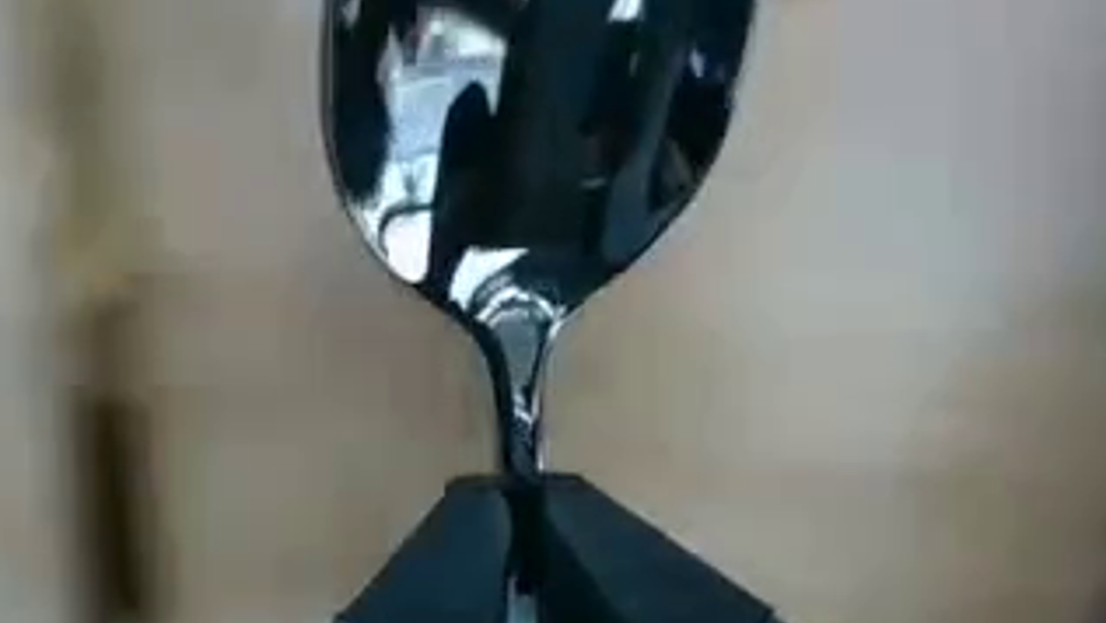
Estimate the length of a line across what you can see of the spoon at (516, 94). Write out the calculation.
Physical size ≈ 3.7 cm
Edge pixels: (323, 94), (733, 94)
Size in the image = 733 - 323 = 410 px
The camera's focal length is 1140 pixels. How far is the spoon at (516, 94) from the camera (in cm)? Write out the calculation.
Depth = focal length · physical size / size in the image = 1140 · 3.7 / 410 = 10.3 cm
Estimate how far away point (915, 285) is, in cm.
12.2
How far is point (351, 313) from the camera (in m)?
0.109
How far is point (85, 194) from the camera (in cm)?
10.2
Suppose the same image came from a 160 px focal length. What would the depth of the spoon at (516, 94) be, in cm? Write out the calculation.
Depth = focal length · physical size / size in the image = 160 · 3.7 / 410 = 1.4 cm
